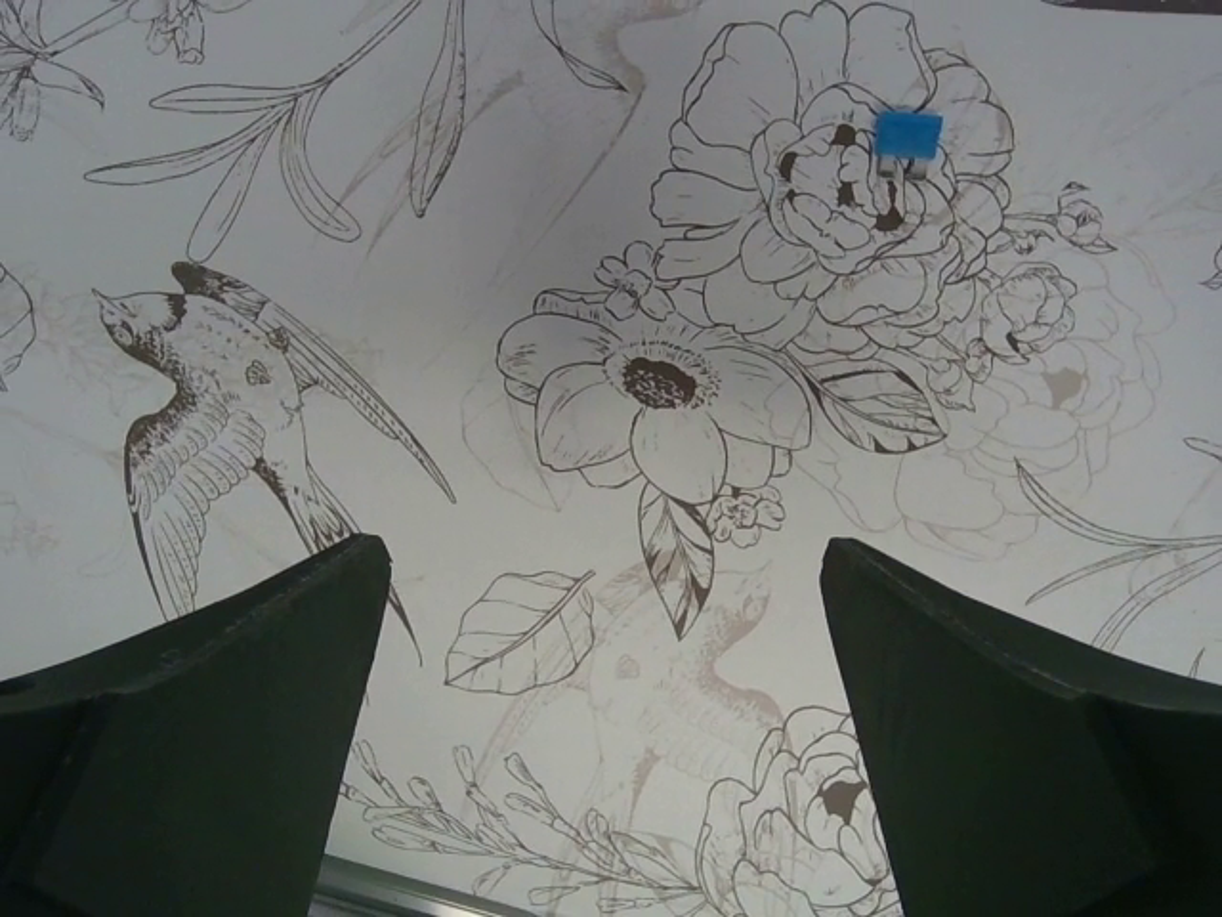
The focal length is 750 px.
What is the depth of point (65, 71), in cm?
21.7
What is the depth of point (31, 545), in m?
0.24
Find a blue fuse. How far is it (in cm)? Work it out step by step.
Location: (905, 138)
Edges: (875, 144), (938, 144)
Apparent span = 938 - 875 = 63 px
Real span ≈ 1.9 cm
Depth = focal length × real span / apparent span = 750 × 1.9 / 63 = 22.6 cm
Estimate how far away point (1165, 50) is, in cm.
22.3
